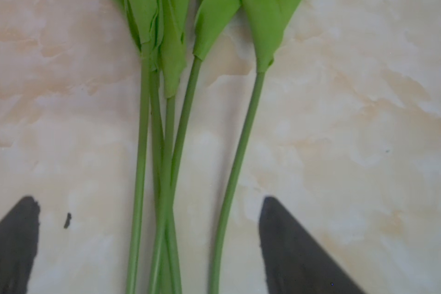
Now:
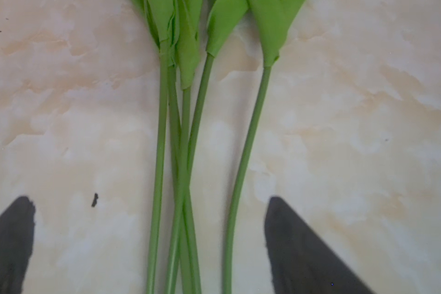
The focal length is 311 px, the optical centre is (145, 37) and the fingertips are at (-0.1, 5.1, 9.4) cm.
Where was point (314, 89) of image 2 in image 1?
[310, 95]
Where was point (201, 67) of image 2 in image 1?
[187, 72]
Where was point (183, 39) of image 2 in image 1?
[167, 41]
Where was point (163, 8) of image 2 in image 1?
[145, 5]
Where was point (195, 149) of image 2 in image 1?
[180, 162]
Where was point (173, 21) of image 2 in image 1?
[156, 20]
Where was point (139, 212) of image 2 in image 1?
[117, 233]
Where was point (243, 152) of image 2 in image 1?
[233, 165]
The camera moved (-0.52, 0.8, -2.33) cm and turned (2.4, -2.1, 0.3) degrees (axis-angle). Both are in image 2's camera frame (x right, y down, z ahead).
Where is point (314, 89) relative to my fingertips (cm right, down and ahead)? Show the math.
Same point in image 1: (310, 95)
Lens distortion: small
With the camera's turn undone = (310, 95) rotated by (-2.4, 2.1, -0.3) degrees = (327, 109)
Disparity in y = 109 - 89 = 20 px
Pixels from centre = 109 - 37 = 72 px
Depth = (focal length · move down - pixels from centre · move ahead) / disparity = (311 · 0.8 - 72 · (-2.33)) / 20 = (248.8 - (-167.76)) / 20 = 416.56 / 20 = 20.8 cm
Right of the camera ≈ 11.3 cm
Down from the camera ≈ 3.3 cm
From the fingertips = (right, down, depth) - fingertips = (11.3, 3.3, 20.8) - (-0.1, 5.1, 9.4) = (11.4, -1.8, 11.4) cm
Between the fingers? no
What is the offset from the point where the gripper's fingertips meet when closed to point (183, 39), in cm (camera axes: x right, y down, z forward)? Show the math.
Same point in image 1: (167, 41)
Lens distortion: small
With the camera's turn undone = (167, 41) rotated by (-2.4, 2.1, -0.3) degrees = (179, 54)
Disparity in y = 54 - 39 = 15 px
Pixels from centre = 54 - 37 = 17 px
Depth = (focal length · move down - pixels from centre · move ahead) / disparity = (311 · 0.8 - 17 · (-2.33)) / 15 = (248.8 - (-39.61)) / 15 = 288.41 / 15 = 19.2 cm
Right of the camera = (x - centre x) · depth / focal length = (183 - 145) · 19.2 / 311 = 2.3 cm
Down from the camera = (y - centre y) · depth / focal length = (39 - 37) · 19.2 / 311 = 0.1 cm
From the fingertips = (right, down, depth) - fingertips = (2.3, 0.1, 19.2) - (-0.1, 5.1, 9.4) = (2.4, -5.0, 9.8) cm
Between the fingers? no
